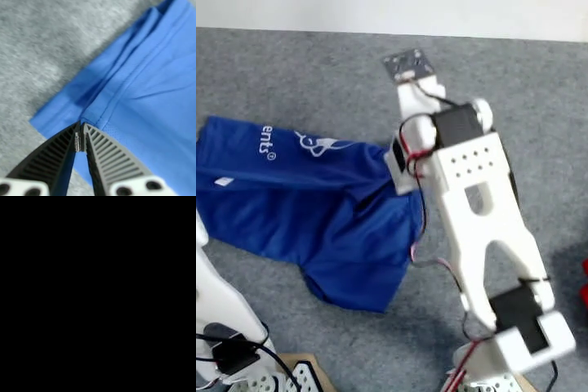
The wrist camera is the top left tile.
The camera is separated from the spot at pixel (91, 192) by nineteen centimetres.
The blue shirt near (145, 103) is at a depth of seventeen centimetres.
Looking at the spot at pixel (30, 185) and the spot at pixel (157, 130), what sits nearer the lens is the spot at pixel (30, 185).
The distance separating the blue shirt near (145, 103) and the spot at pixel (158, 85) is roughly two centimetres.
Measured point to point, the spot at pixel (157, 130) and the spot at pixel (91, 192) are nine centimetres apart.
Measured from the camera, the spot at pixel (158, 85) sits behind the spot at pixel (32, 160) by eight centimetres.
